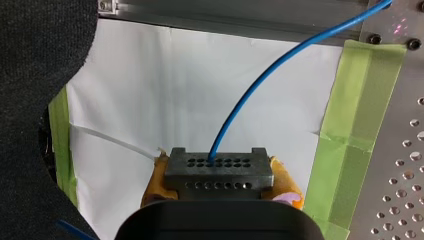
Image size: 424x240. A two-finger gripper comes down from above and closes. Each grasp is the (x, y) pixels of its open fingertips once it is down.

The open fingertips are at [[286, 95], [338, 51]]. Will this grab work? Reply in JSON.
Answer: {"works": false, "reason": "misses"}

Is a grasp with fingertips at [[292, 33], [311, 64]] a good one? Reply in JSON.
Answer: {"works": true}

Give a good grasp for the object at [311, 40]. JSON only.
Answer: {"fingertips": [[290, 33], [312, 62]]}

